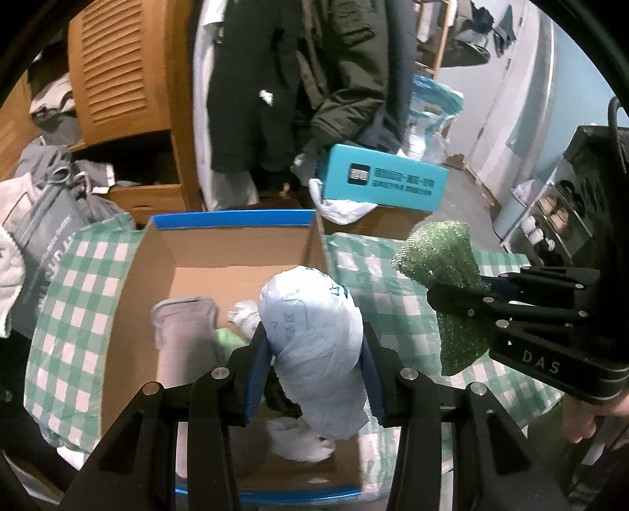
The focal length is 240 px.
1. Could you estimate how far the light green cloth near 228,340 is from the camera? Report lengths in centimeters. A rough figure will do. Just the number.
27
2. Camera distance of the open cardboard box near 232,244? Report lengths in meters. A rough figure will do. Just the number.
0.32
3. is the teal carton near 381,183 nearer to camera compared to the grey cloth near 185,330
No
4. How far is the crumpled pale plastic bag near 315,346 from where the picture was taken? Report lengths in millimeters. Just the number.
94
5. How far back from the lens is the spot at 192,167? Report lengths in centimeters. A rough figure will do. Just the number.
69
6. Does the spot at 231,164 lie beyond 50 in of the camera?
No
